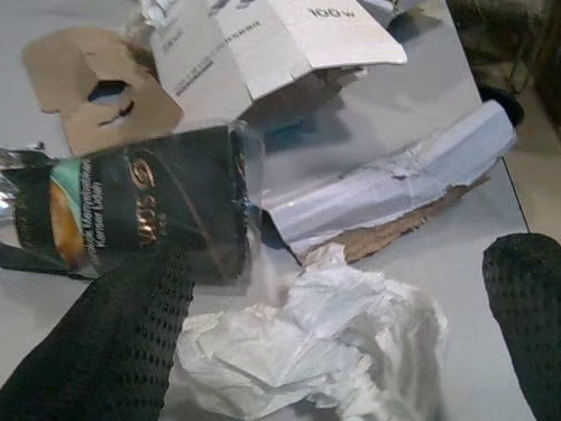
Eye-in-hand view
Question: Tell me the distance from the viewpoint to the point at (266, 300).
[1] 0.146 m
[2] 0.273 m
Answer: 1

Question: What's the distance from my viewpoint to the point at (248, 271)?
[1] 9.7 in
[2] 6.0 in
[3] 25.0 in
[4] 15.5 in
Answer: 2

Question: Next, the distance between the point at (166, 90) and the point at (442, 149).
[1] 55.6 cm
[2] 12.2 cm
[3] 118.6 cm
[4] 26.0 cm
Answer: 2

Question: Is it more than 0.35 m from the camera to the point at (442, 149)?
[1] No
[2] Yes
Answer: 1

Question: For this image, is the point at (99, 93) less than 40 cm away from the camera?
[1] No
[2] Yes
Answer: 2

